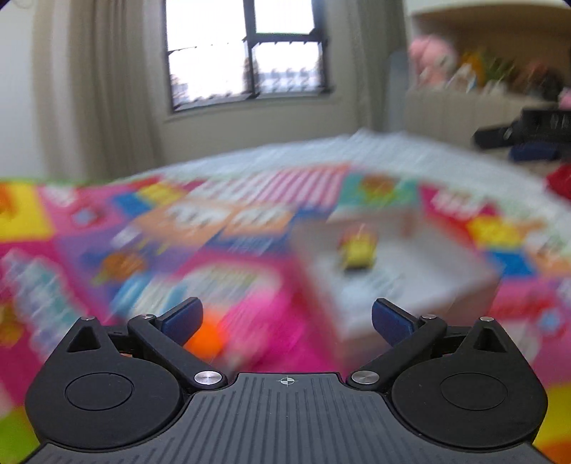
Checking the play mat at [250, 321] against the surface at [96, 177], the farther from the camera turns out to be the surface at [96, 177].
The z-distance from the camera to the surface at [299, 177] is 2.3 feet.
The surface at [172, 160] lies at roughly 6.2 feet from the camera.
